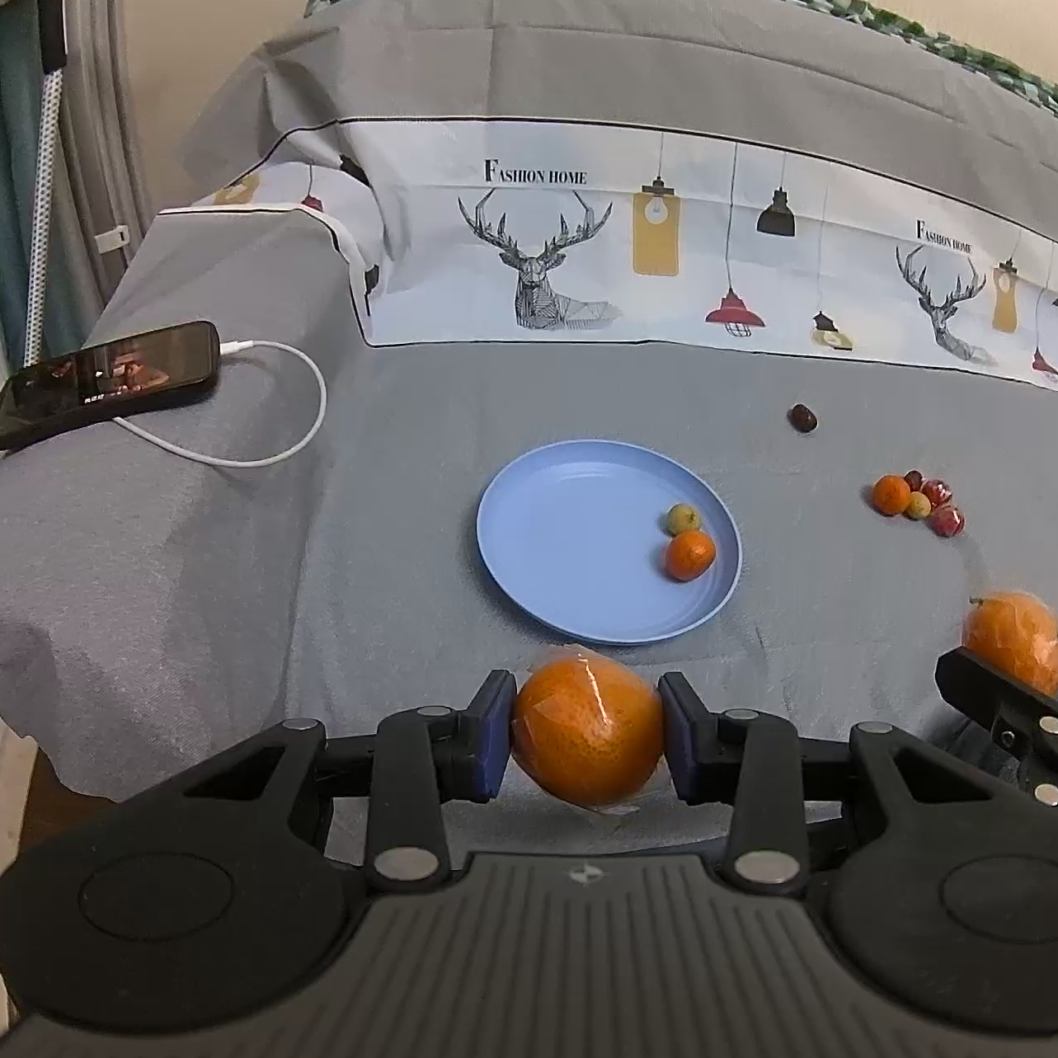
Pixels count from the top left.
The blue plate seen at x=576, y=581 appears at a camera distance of forty-four centimetres.
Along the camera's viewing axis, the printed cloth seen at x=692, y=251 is seventy-two centimetres out.
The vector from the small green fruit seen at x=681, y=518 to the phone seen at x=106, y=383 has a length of forty-two centimetres.
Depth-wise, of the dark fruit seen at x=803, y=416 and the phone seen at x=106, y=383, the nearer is the phone.
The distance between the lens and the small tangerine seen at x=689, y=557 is forty-four centimetres.
